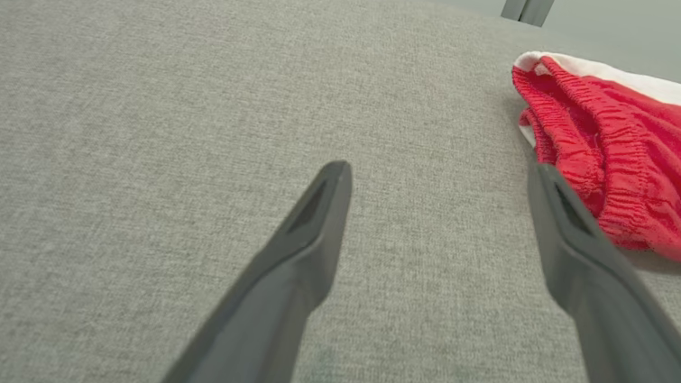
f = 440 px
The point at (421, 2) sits 36 centimetres from the camera.
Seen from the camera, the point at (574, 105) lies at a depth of 22 centimetres.
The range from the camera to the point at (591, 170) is 19 centimetres.
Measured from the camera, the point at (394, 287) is 17 centimetres away.
